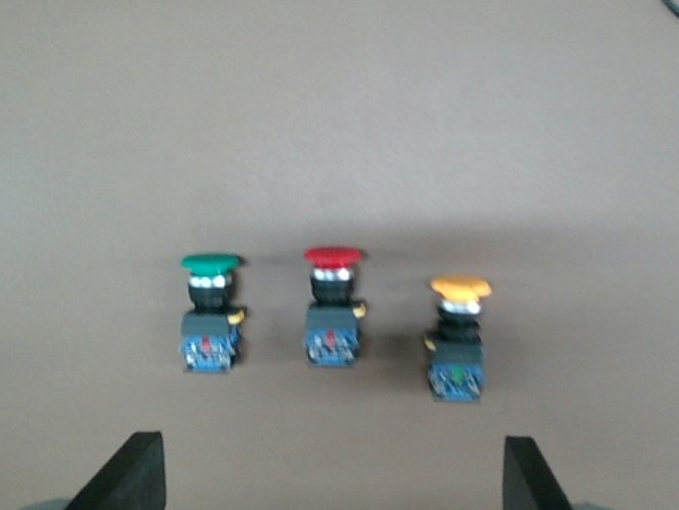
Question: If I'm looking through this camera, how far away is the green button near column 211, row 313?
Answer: About 40.1 centimetres from the camera.

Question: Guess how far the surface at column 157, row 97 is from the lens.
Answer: The camera is 41.4 centimetres from the surface at column 157, row 97.

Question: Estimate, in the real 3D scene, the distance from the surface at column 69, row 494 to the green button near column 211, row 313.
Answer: Approximately 19.1 centimetres.

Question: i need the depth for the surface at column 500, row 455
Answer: Roughly 41.1 centimetres.

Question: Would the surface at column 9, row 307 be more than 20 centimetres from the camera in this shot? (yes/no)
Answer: Yes

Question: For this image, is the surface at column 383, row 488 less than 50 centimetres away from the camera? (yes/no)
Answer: Yes

